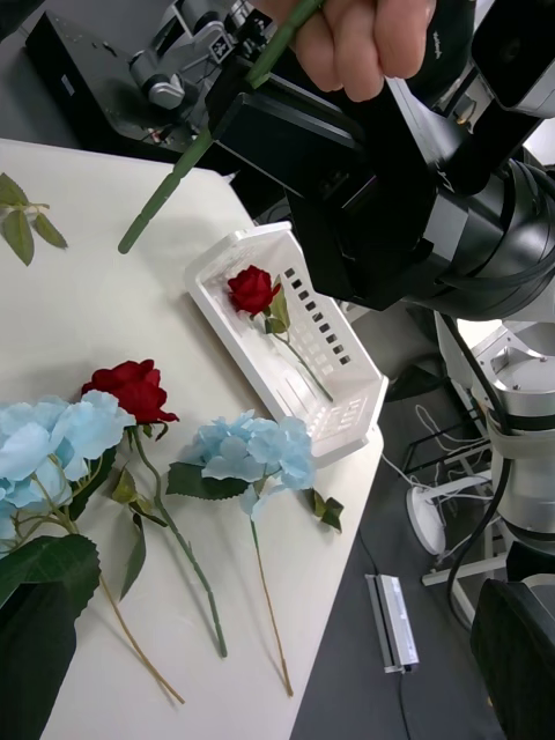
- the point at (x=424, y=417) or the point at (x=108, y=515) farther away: point at (x=424, y=417)
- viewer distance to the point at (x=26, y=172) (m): 0.53
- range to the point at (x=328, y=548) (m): 0.68
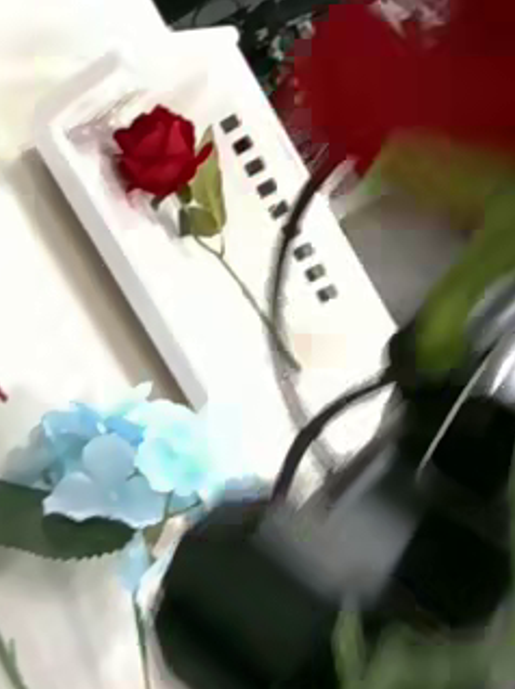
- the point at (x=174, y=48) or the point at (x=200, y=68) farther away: point at (x=200, y=68)
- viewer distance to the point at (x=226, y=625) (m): 0.20
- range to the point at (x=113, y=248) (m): 0.63
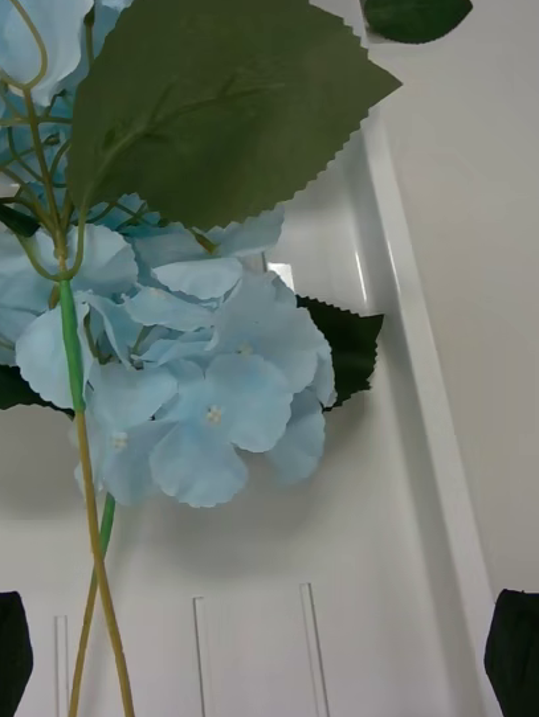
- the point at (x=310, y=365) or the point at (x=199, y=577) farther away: point at (x=199, y=577)
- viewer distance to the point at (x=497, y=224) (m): 0.29
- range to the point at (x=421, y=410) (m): 0.22
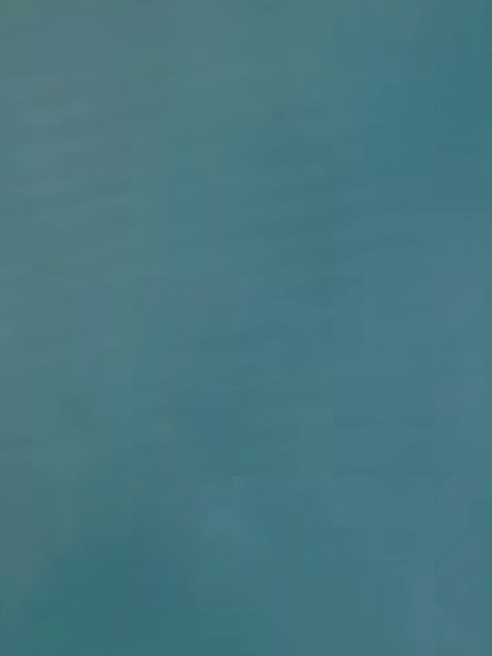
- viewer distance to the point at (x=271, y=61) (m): 0.06
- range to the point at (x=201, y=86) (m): 0.06
